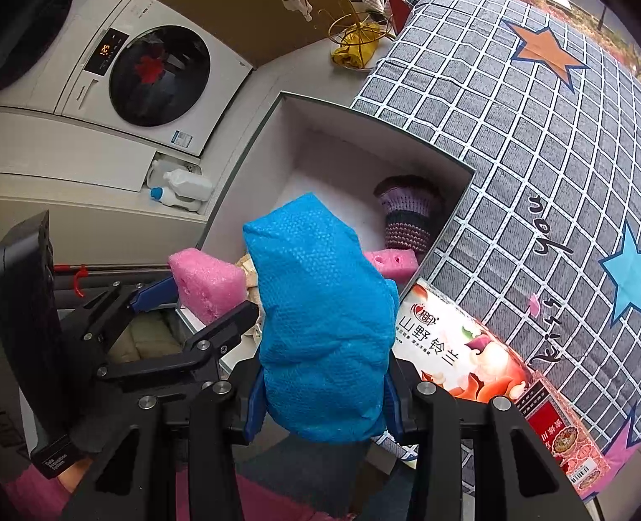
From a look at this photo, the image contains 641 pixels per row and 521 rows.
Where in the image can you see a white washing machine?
(155, 74)

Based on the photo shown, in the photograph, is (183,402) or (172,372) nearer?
(183,402)

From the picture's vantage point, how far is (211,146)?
3.905 feet

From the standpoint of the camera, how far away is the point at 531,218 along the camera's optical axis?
21.2 centimetres

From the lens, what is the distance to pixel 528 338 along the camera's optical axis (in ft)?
0.685

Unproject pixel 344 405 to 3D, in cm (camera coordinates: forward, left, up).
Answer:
(7.6, -0.8, -4.8)

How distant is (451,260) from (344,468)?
32.1cm

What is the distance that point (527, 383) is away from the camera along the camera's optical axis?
158mm

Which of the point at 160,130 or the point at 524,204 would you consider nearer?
the point at 524,204

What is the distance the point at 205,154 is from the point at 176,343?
3.217ft

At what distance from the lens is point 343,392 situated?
2.95 inches

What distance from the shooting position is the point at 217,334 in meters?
0.132

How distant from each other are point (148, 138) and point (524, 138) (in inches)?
51.68

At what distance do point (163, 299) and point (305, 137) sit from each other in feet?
0.821

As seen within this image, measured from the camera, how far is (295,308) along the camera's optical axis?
7.6 cm

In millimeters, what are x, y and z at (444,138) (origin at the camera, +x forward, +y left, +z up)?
(255, -145, 146)

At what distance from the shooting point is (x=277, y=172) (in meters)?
0.304

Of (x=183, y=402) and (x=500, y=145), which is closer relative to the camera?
(x=183, y=402)
